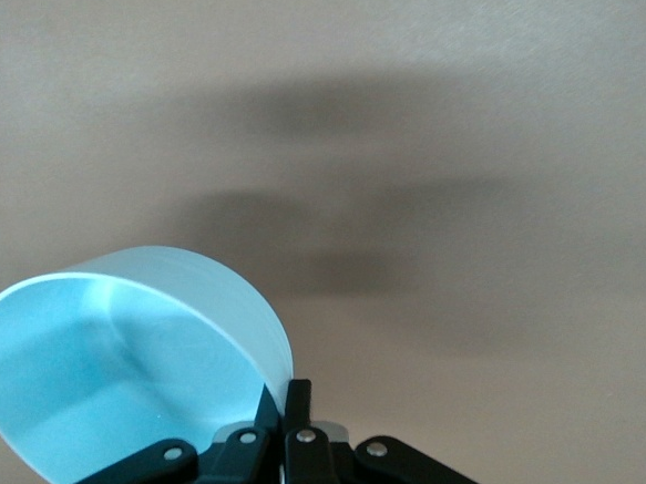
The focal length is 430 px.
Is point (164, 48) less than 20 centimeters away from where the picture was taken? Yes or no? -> No.
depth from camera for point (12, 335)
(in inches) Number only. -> 6.1
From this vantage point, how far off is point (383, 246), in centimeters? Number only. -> 27.2
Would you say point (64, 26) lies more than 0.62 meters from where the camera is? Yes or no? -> No.
